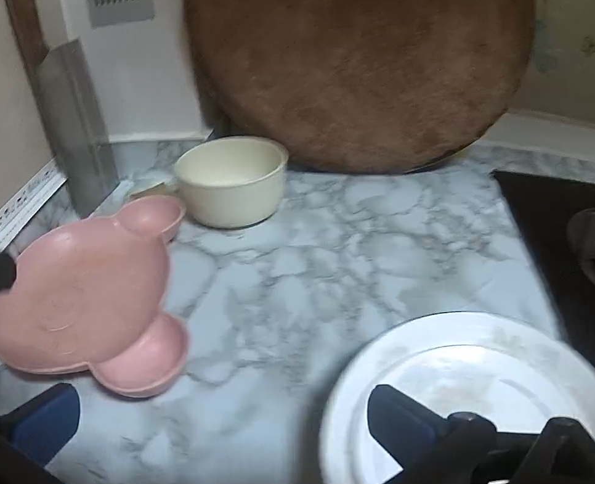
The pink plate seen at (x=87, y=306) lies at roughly 13.9 inches from the camera.
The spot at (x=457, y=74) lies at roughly 17.8 inches from the camera.
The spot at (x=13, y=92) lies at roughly 14.1 inches from the camera.
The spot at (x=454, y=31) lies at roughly 16.6 inches from the camera.
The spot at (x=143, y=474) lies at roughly 9.4 inches from the camera.
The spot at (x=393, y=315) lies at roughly 13.8 inches from the camera.
